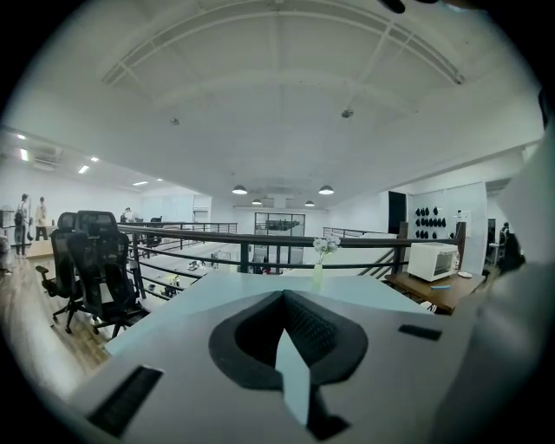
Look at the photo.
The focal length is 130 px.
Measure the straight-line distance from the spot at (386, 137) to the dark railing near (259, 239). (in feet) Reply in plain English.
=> roughly 12.1 feet
